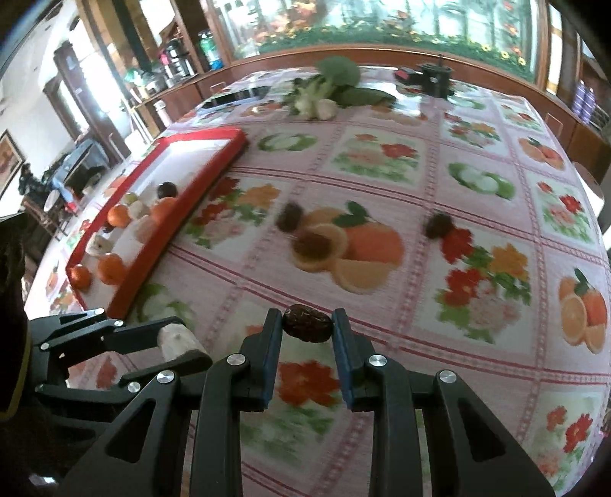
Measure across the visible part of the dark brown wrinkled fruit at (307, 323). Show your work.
True size ≈ 1.8 cm
Endpoints: (301, 340), (313, 308)
Size in pixels = √((313 − 301)² + (340 − 308)²) = 34 px
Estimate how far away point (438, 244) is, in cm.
16.3
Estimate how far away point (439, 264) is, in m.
0.155
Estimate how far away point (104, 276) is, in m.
0.186
